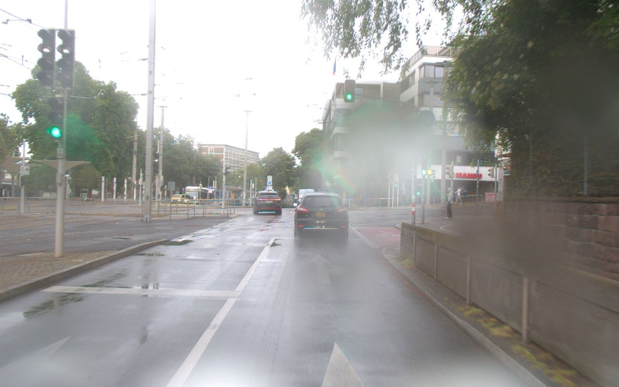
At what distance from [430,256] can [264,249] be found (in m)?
5.32

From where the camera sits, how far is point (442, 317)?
23.8 ft

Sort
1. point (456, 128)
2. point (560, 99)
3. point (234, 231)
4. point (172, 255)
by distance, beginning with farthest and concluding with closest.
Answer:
point (234, 231), point (456, 128), point (172, 255), point (560, 99)

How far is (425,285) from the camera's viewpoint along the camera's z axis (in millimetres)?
9512

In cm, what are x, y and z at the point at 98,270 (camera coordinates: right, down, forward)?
(-371, 128, 1076)

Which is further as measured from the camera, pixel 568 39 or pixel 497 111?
pixel 497 111

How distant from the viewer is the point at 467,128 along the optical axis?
49.9 feet

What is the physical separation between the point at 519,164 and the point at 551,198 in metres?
2.49

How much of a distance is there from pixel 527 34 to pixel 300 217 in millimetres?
9999

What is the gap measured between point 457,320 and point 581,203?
4380 mm

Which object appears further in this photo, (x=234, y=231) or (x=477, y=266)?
(x=234, y=231)

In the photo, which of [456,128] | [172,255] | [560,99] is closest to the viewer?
[560,99]

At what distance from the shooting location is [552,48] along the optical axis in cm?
1027

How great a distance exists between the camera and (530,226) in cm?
1232

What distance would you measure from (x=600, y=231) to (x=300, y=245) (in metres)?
8.72

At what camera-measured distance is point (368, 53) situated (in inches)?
592

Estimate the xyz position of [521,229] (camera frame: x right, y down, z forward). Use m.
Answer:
(4.60, 0.75, 13.16)

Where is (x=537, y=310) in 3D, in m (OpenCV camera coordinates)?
(2.18, 1.06, 5.76)

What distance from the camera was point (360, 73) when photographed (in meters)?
14.8

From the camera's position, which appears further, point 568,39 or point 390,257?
point 390,257

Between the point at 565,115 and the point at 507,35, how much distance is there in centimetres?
215

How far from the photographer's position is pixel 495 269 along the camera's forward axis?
7098 millimetres

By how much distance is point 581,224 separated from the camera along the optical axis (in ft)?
33.4
